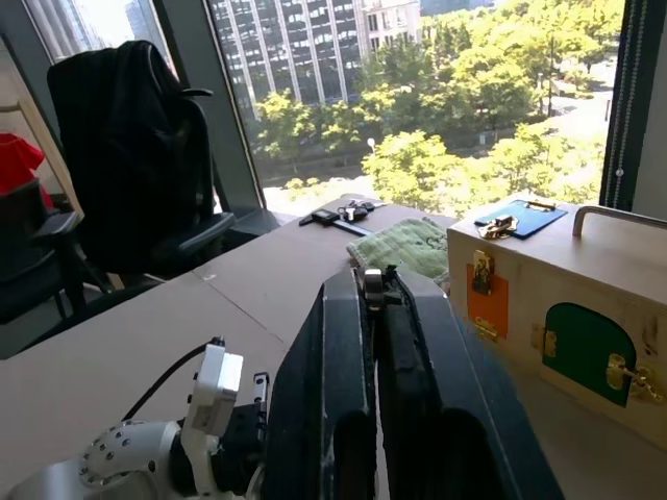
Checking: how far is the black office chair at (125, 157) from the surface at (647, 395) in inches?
40.5
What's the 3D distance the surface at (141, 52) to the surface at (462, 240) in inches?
36.0
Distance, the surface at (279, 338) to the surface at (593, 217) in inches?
13.8
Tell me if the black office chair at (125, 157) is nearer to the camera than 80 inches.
yes
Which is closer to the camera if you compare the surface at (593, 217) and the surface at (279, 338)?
surface at (593, 217)
